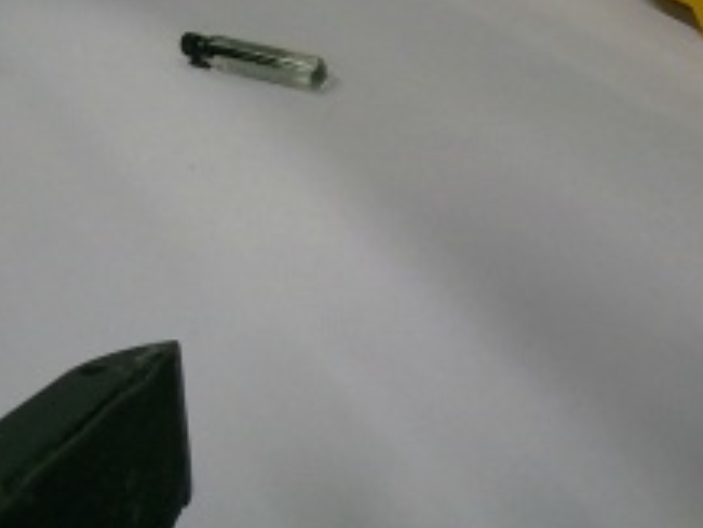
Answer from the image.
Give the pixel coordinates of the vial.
254,59

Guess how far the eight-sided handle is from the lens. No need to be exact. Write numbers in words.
eight-sided handle not visible

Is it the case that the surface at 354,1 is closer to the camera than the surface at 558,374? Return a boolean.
false

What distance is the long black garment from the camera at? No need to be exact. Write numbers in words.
long black garment not found

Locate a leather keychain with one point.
leather keychain not found

